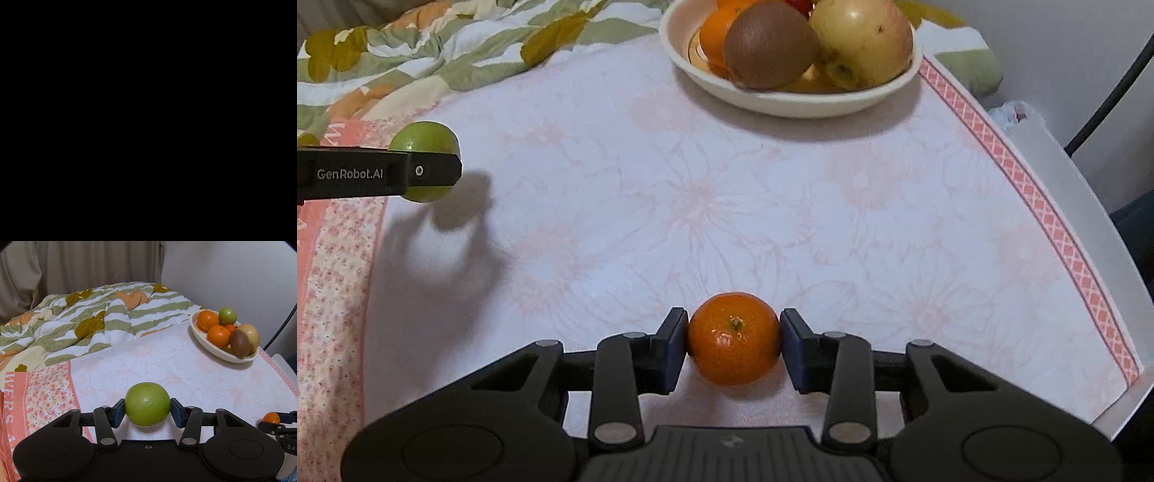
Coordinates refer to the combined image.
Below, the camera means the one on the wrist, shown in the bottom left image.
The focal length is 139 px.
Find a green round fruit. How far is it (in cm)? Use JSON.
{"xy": [147, 406], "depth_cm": 12.8}
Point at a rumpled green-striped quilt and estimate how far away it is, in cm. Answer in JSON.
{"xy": [83, 315], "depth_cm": 66.3}
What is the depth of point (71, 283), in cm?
91.9
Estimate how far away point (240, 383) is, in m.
0.242
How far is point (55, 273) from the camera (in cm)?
73.9
